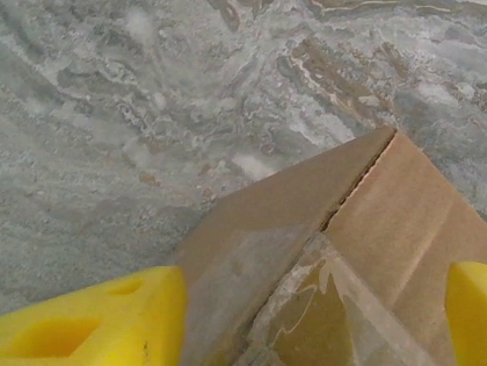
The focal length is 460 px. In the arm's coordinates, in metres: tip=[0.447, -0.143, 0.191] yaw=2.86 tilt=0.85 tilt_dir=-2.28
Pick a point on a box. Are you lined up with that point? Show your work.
Box: pixel (315, 268)
Where the gripper would land if it went straight down: (291, 287)
Error right in the image ≈ 0.006 m
Error up in the image ≈ 0.004 m
Image right, in the arm's axes = (cos(yaw), sin(yaw)) = (cos(2.86), sin(2.86)) = (-0.961, 0.278)
Image up, in the arm's axes = (-sin(yaw), cos(yaw)) = (-0.278, -0.961)
Move = error right × image right + error up × image up = 0.006 × (-0.961, 0.278) + 0.004 × (-0.278, -0.961) = (-0.007, -0.002) m
New position = tip + move = (0.447, -0.143) + (-0.007, -0.002) = (0.440, -0.145) m
Length of the move = √((-0.007)² + (-0.002)²) = 0.007 m
Lined up (within 0.02 m)? 0.007 < 0.02, so yes
